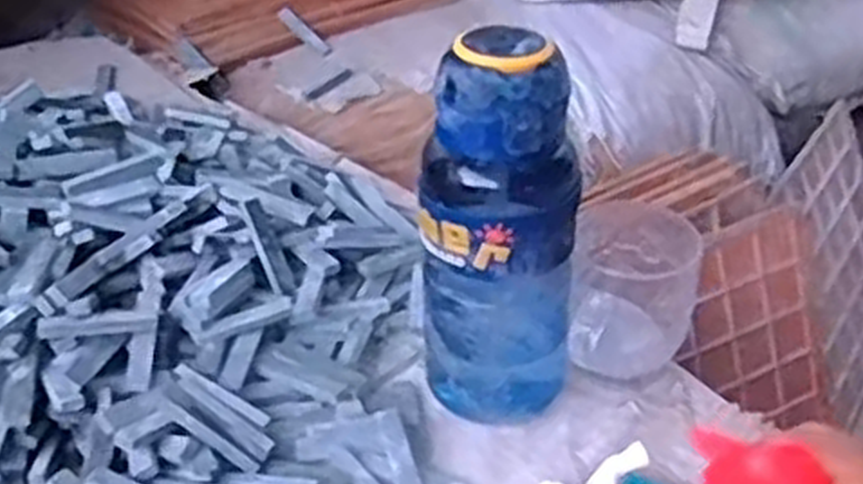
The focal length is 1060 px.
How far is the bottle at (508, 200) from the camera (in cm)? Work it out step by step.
Endpoints: (500, 23), (497, 424)
Real size ≈ 23.1 cm
Apparent size = √((500 − 497)² + (424 − 23)²) = 401 px
Distance from the camera = focal length × real size ÷ apparent size = 1060 × 23.1 ÷ 401 = 61.1 cm
